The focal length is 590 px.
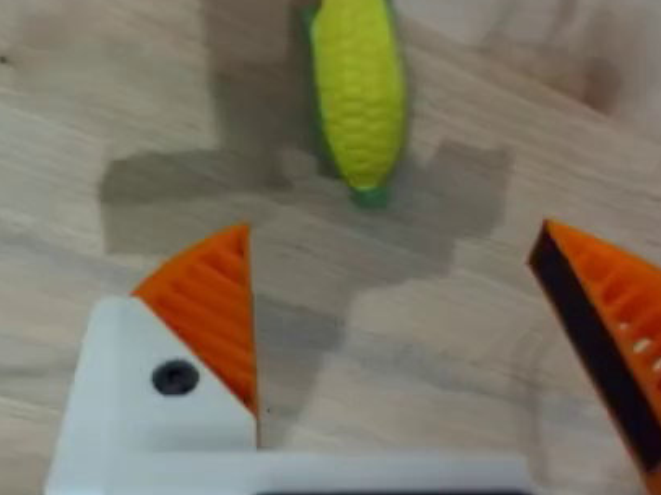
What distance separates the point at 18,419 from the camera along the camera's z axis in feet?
0.845

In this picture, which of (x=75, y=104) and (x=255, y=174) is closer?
(x=75, y=104)

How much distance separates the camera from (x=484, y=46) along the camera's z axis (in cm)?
26.7

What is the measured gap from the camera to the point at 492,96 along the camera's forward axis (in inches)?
10.80

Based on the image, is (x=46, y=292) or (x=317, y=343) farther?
(x=317, y=343)

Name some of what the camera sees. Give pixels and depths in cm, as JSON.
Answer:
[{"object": "vegetable", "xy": [361, 80], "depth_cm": 22.7}]

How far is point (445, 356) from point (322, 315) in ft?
0.234

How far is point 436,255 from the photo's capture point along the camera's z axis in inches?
11.42

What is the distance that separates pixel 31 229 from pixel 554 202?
0.786 feet

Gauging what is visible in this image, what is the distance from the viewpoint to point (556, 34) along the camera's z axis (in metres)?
0.275

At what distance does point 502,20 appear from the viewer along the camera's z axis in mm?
266

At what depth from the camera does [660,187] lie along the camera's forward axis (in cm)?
31.3

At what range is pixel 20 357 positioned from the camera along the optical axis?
0.814 feet

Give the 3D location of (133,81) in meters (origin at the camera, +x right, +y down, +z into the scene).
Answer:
(-0.078, -0.066, 0.229)

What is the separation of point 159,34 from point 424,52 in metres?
0.111

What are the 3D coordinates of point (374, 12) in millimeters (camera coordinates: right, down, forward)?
(16, -87, 223)

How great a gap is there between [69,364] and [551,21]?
0.262m

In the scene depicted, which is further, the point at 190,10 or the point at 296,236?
the point at 296,236
